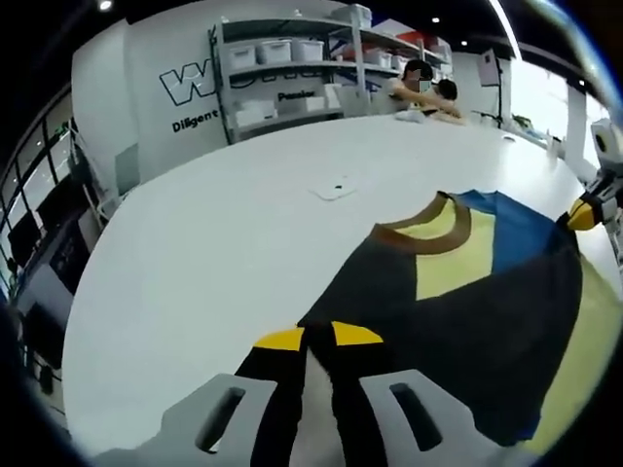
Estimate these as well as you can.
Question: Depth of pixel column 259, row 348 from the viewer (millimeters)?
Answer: roughly 79 millimeters

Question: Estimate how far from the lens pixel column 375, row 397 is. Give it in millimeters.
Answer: roughly 49 millimeters

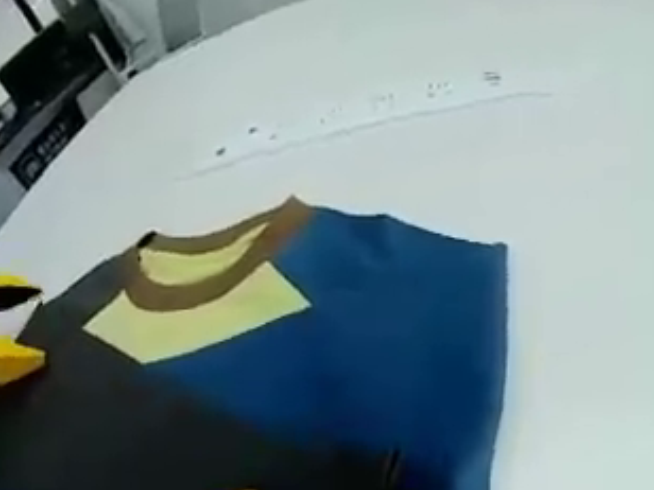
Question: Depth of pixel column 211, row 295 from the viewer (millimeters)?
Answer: roughly 230 millimeters

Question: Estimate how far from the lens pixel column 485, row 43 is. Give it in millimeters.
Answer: roughly 354 millimeters

